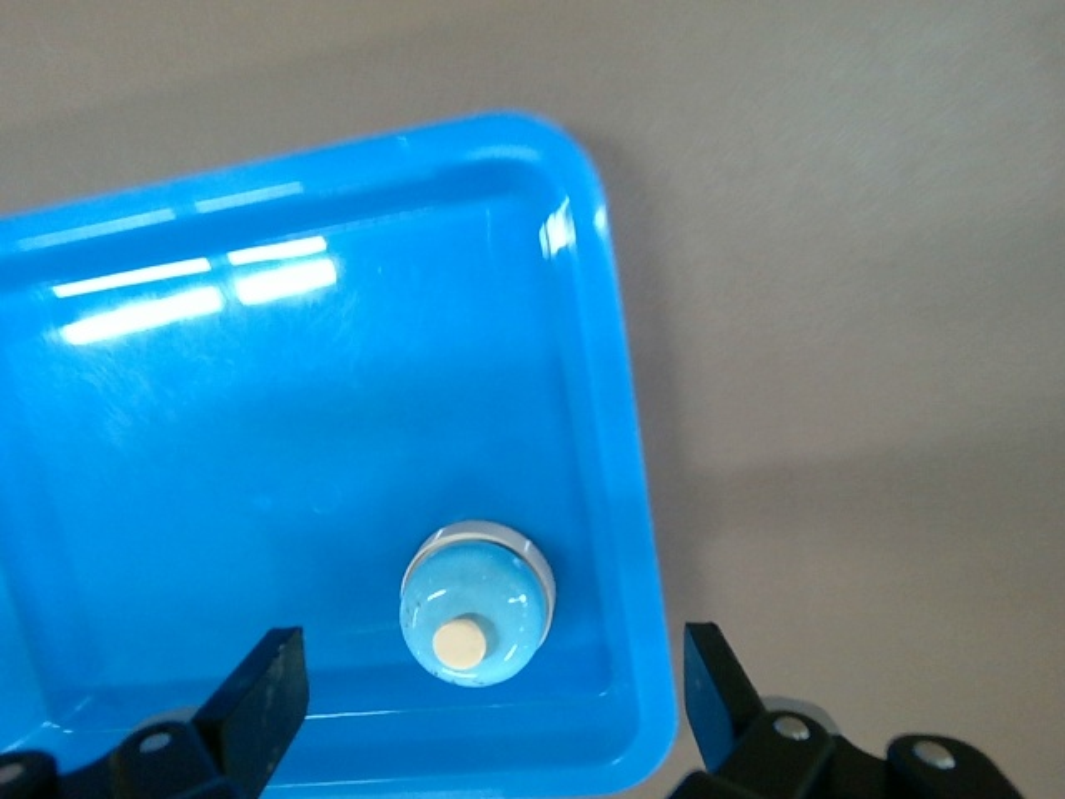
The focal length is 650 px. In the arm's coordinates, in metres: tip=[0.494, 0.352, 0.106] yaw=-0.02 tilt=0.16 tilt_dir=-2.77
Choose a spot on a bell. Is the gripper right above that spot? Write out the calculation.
Bell: pixel (483, 583)
Where the gripper would land: (545, 501)
Error right in the image ≈ -0.021 m
Error up in the image ≈ -0.022 m
Image right, in the arm's axes = (cos(yaw), sin(yaw)) = (cos(-0.02), sin(-0.02)) = (1.000, -0.020)
Image up, in the arm's axes = (-sin(yaw), cos(yaw)) = (0.020, 1.000)
Move = error right × image right + error up × image up = -0.021 × (1.000, -0.020) + (-0.022) × (0.020, 1.000) = (-0.021, -0.022) m
Target = tip + move = (0.494, 0.352) + (-0.021, -0.022) = (0.473, 0.330) m
Length of the move = √((-0.021)² + (-0.022)²) = 0.030 m
Lined up (within 0.02 m)? 0.030 ≥ 0.02, so no
